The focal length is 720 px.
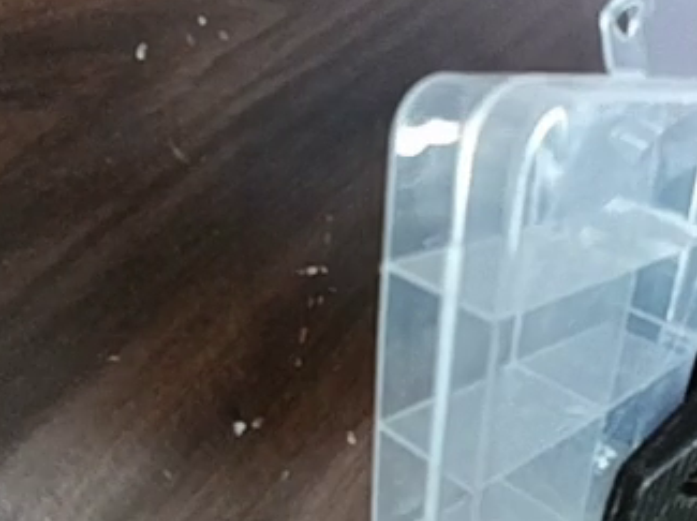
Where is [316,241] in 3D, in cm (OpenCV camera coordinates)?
(-0.9, -0.5, 20.1)

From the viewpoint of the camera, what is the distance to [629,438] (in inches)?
4.62

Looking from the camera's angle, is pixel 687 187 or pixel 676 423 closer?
pixel 687 187

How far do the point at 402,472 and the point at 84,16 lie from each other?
114 millimetres

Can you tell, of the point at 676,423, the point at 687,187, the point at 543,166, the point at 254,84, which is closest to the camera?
the point at 543,166

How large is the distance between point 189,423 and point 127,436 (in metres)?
0.017

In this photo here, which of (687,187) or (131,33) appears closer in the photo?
(687,187)

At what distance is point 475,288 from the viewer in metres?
0.082

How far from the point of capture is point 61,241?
13.8cm

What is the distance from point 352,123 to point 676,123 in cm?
13.4

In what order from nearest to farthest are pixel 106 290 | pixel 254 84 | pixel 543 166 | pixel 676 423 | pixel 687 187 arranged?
pixel 543 166 < pixel 687 187 < pixel 676 423 < pixel 106 290 < pixel 254 84

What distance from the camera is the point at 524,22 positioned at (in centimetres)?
33.5

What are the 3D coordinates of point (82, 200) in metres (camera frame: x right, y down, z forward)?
(-0.055, -0.012, 0.143)

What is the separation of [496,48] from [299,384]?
0.615ft

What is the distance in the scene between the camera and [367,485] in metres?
0.209

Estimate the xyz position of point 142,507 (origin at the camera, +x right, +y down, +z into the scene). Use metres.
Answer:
(-0.046, 0.052, 0.146)

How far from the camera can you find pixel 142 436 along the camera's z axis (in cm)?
14.9

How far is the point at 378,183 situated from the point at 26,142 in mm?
120

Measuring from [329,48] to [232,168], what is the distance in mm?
57

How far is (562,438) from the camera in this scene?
0.340 feet

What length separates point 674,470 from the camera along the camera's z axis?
0.119 metres

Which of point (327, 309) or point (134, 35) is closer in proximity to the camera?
point (134, 35)

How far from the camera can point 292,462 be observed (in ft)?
0.607
